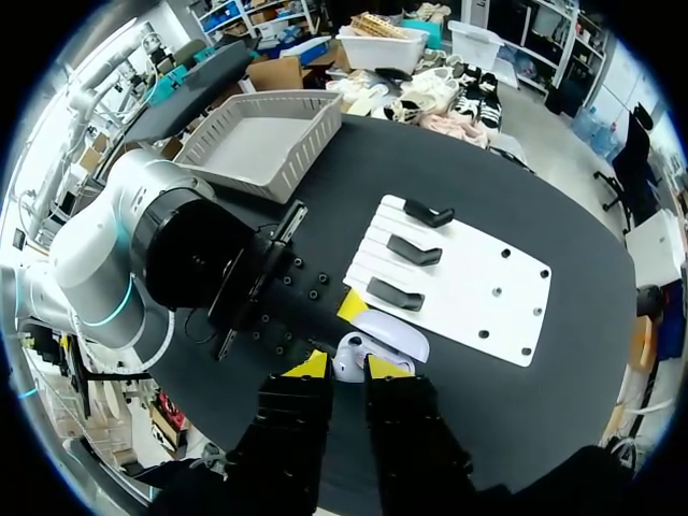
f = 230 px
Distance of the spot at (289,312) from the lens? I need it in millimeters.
143 mm
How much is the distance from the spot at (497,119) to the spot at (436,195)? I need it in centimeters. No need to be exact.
65 cm
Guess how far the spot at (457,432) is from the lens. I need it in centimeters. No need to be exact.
23 cm
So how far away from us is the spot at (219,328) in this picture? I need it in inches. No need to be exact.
6 in
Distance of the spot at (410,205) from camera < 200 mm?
nope
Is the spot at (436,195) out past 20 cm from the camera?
yep
